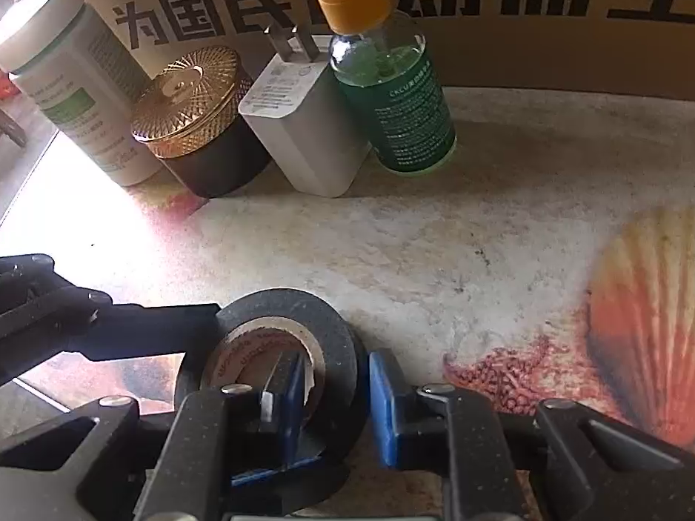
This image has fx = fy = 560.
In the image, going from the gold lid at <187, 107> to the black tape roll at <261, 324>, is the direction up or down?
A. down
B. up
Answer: A
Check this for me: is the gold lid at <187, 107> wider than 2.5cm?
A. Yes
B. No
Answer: A
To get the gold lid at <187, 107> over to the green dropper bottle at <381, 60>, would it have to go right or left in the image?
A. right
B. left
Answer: A
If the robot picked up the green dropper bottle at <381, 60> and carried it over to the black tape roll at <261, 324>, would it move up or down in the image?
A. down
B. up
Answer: A
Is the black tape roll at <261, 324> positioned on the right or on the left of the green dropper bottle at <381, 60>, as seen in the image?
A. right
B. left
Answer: B
